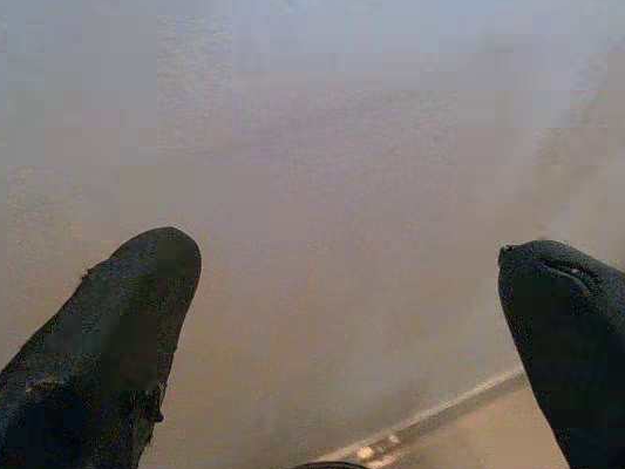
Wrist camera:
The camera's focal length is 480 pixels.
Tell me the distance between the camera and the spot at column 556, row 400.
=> roughly 3.2 in
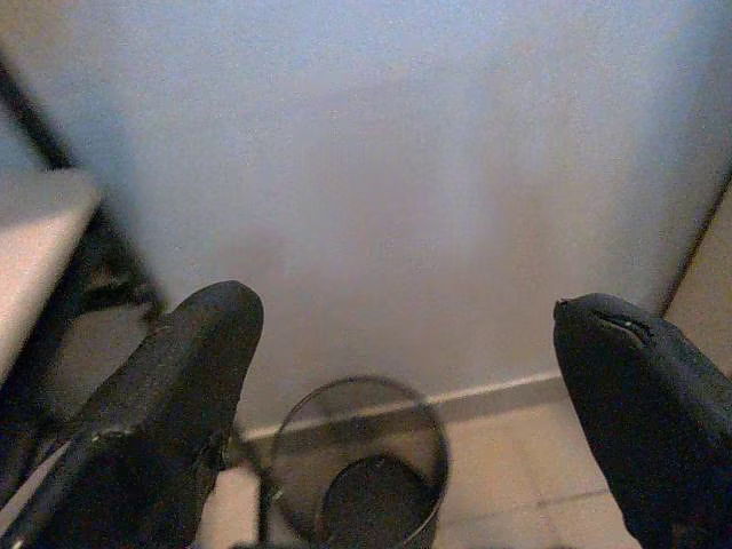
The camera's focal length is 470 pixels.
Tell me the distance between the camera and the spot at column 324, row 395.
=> roughly 31.4 in
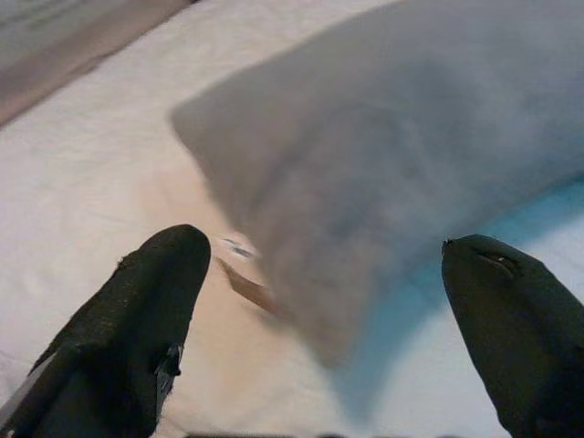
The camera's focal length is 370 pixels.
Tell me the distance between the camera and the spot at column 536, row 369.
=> roughly 2.6 in
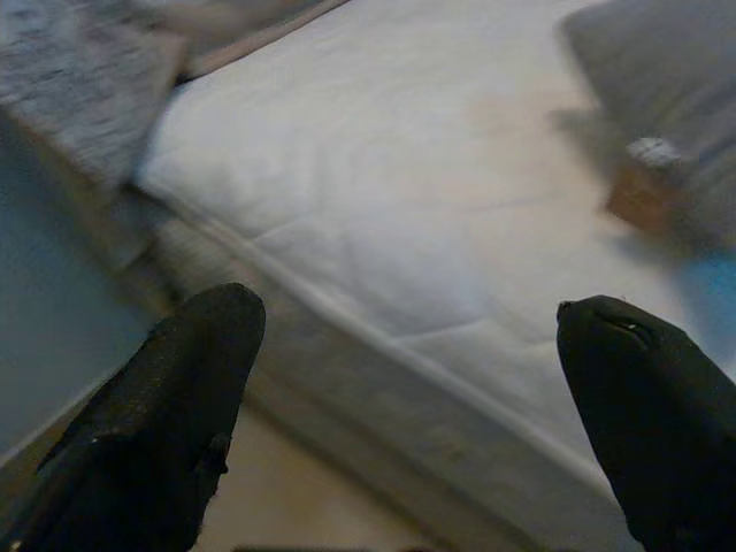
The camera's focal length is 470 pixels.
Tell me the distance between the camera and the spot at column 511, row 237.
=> roughly 15.0 in
